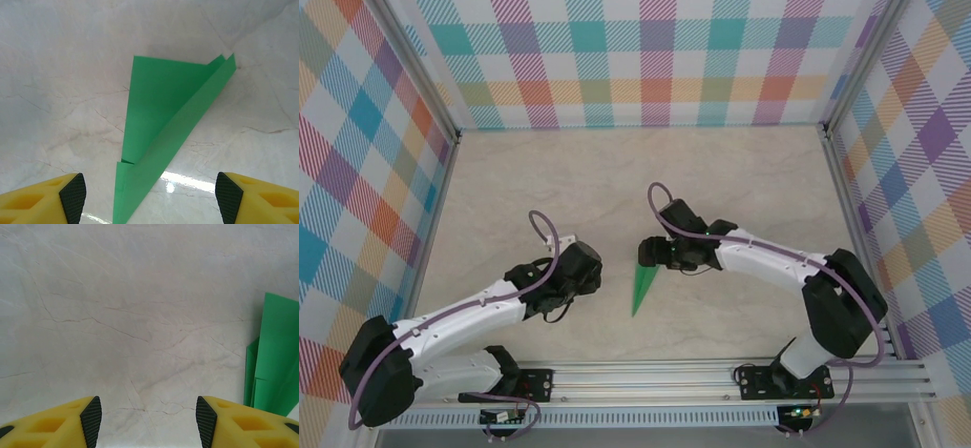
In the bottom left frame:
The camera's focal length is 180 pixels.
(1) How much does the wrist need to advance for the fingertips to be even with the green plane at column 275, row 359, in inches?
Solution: 3.9 inches.
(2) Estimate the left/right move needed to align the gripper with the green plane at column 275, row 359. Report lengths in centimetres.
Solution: 14.0 centimetres to the right to line up with the green plane at column 275, row 359.
